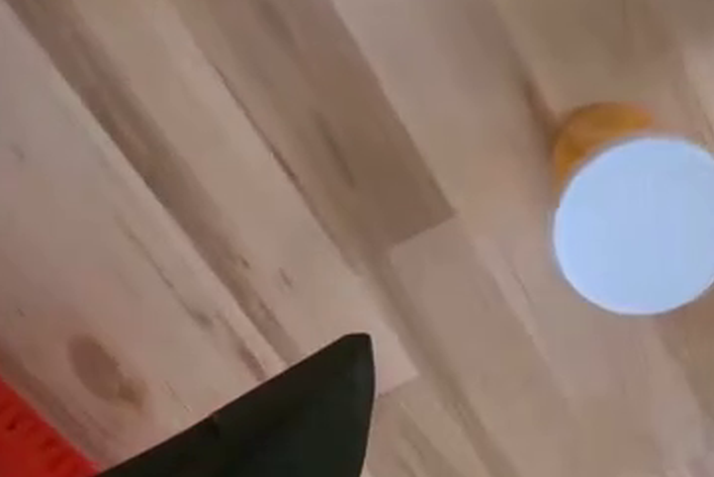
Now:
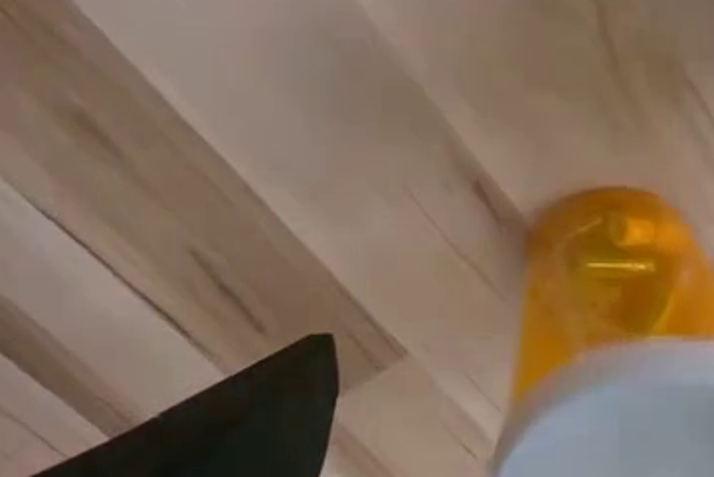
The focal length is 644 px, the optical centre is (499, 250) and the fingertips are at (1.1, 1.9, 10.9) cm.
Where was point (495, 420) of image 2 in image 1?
[510, 280]
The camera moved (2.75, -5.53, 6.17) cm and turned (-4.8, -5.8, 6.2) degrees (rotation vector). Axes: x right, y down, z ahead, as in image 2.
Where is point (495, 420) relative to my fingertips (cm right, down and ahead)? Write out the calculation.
Same point in image 1: (510, 280)
Lens distortion: small
Without the rotation = (510, 280) rotated by (4.8, 5.8, -6.2) degrees = (576, 221)
Parallax in y = 221 - 420 = -199 px
Pixels from centre = 221 - 250 = -29 px
Depth = (focal length · move down - pixels from centre · move ahead) / parallax = (644 · (-5.53) - (-29) · 6.17) / (-199) = (-3561.32 - (-178.93)) / (-199) = -3382.39 / (-199) = 17.0 cm
Right of the camera = (x - centre x) · depth / focal length = (495 - 499) · 17.0 / 644 = -0.1 cm
Down from the camera = (y - centre y) · depth / focal length = (420 - 250) · 17.0 / 644 = 4.5 cm
From the fingertips = (right, down, depth) - fingertips = (-0.1, 4.5, 17.0) - (1.1, 1.9, 10.9) = (-1.2, 2.6, 6.1) cm
Between the fingers? no
